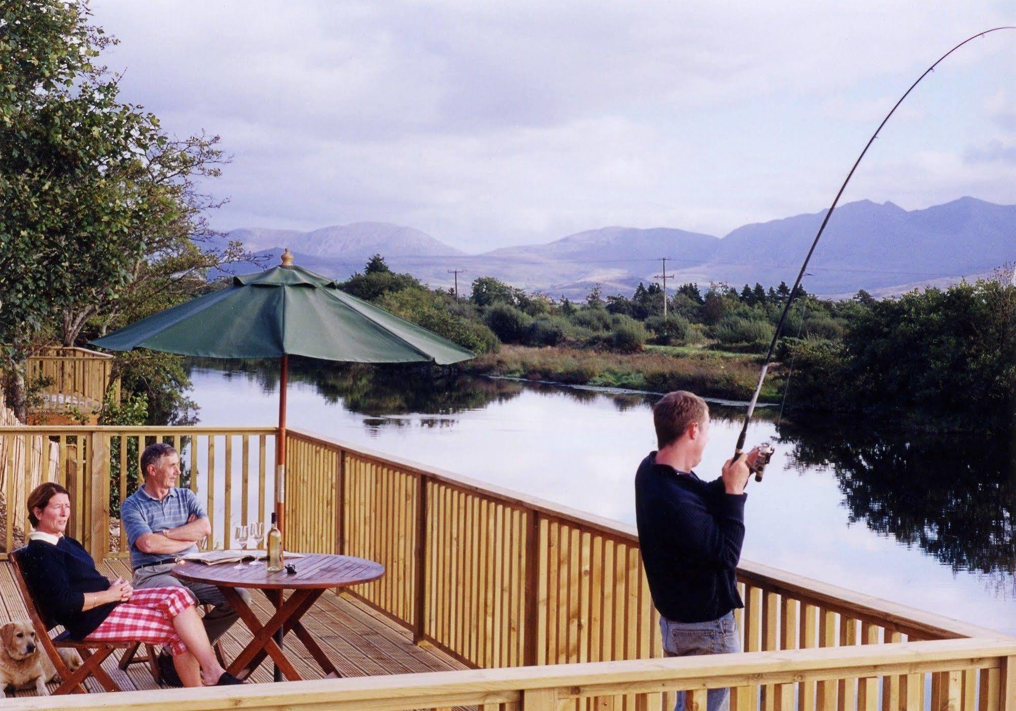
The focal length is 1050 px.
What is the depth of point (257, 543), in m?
4.566
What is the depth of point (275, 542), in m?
4.453
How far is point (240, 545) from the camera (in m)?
4.551
